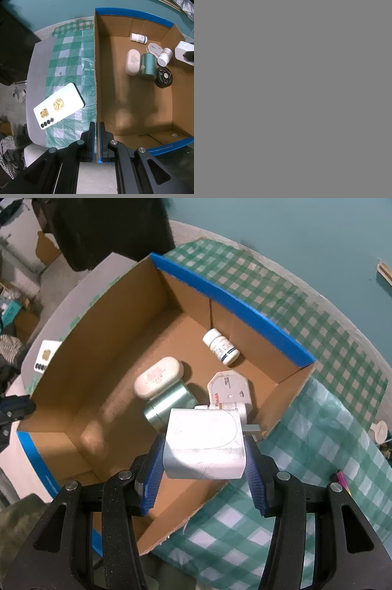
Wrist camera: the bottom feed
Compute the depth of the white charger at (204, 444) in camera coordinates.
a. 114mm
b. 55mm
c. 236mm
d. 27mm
a
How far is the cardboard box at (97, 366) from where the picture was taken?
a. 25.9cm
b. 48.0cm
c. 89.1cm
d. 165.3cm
a
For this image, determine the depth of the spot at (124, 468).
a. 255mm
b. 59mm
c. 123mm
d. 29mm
a
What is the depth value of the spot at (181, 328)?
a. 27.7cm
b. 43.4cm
a
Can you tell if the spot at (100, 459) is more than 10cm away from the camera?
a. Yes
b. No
a
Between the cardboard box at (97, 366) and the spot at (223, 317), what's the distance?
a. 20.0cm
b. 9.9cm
a
